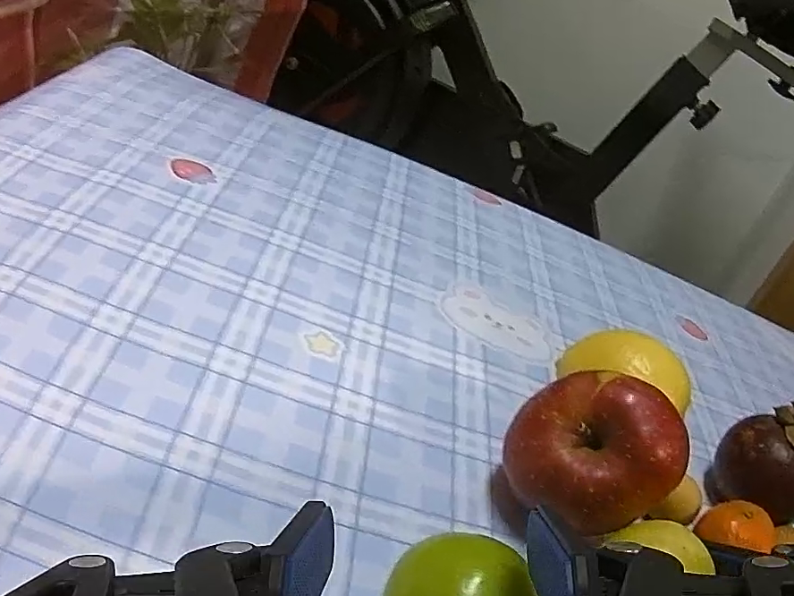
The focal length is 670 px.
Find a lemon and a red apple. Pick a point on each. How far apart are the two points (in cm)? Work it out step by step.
Lemon: pixel (620, 350), depth ≈ 26.3 cm
Red apple: pixel (595, 447), depth ≈ 21.1 cm
Offset across the image ≈ 3.9 cm
Depth offset = 26.3 − 21.1 = 5.2 cm
Distance = √(offset across the image² + depth offset²) = √(3.9² + 5.2²) = 6.5 cm
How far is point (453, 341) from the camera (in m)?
0.305
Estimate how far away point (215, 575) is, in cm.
8.8
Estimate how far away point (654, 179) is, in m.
1.189
